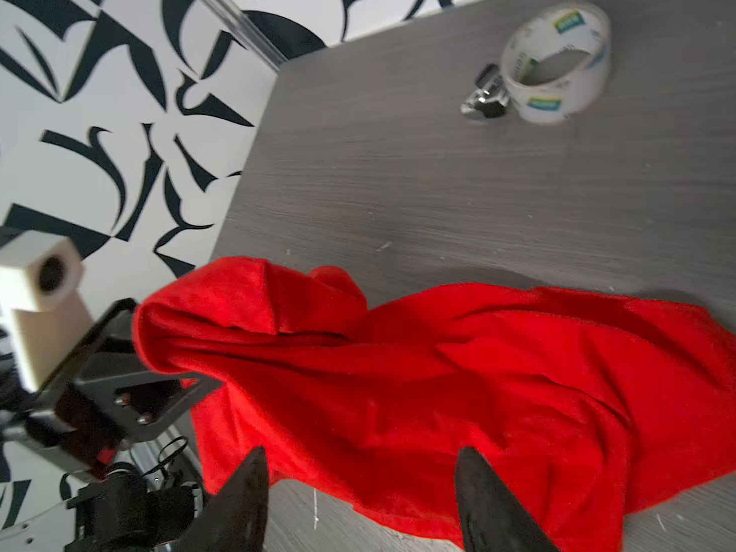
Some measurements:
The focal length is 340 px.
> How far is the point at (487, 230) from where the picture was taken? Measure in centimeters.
Approx. 34.6 centimetres
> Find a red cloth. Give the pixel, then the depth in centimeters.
(451, 393), 27.4 centimetres
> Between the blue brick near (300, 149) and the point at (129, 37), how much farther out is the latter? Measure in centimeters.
Blue brick not found
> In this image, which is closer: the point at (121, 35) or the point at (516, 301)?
The point at (516, 301)
